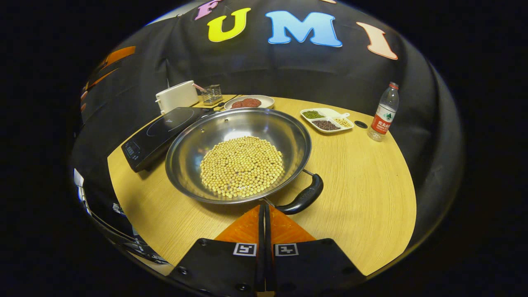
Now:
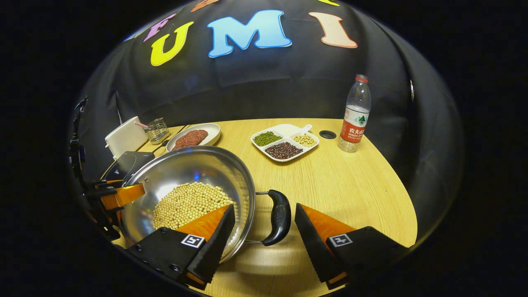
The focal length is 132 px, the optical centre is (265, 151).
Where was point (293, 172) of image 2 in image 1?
[331, 142]
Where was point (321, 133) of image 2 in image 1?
[355, 122]
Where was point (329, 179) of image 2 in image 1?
[356, 153]
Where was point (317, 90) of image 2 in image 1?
[358, 87]
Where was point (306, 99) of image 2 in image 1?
[348, 92]
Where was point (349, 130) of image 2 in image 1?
[378, 122]
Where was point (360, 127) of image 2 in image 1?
[387, 122]
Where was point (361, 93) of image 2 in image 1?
[391, 97]
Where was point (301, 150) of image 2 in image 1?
[339, 128]
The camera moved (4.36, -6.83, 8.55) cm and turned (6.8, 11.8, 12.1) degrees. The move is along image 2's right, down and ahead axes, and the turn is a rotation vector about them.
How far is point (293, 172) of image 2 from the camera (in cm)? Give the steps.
In image 1: (331, 142)
Lens distortion: too large to triangulate
Depth by eye ≈ 27.7 cm
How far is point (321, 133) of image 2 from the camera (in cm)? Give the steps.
In image 1: (355, 122)
Lens distortion: too large to triangulate
Depth by eye ≈ 41.3 cm
